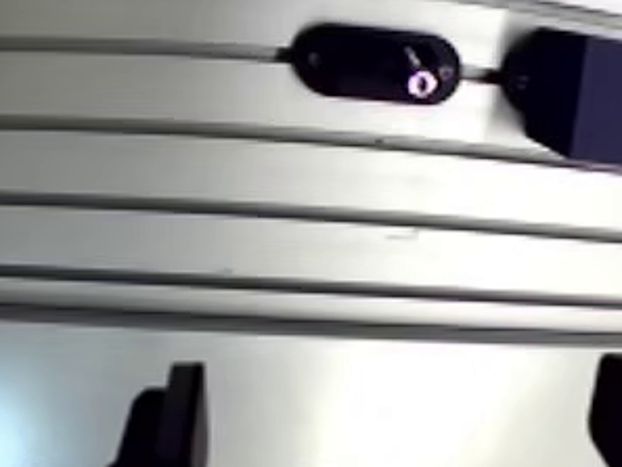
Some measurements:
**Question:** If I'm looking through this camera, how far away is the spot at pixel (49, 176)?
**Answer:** 49.3 cm.

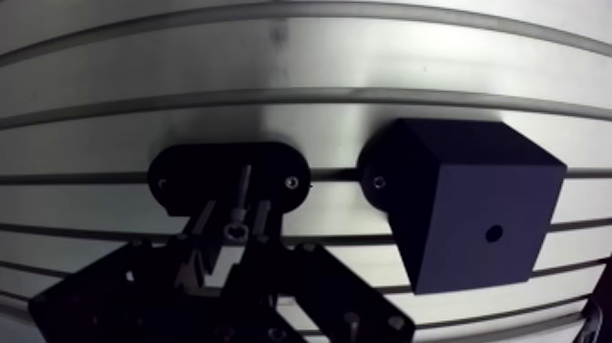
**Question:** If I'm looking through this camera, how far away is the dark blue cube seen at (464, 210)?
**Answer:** 14.7 cm.

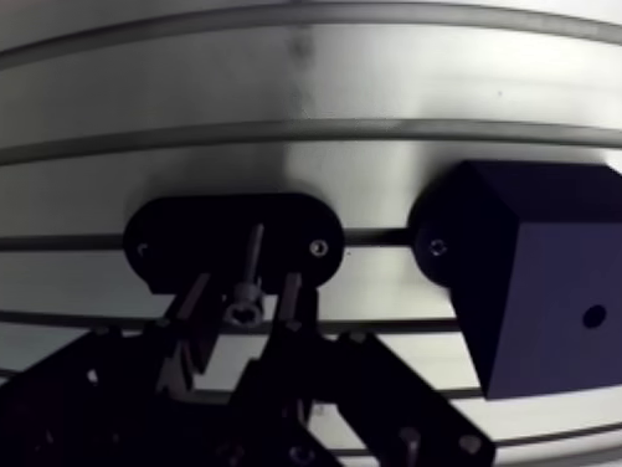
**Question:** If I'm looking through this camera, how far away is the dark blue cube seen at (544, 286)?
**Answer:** 14.4 cm.

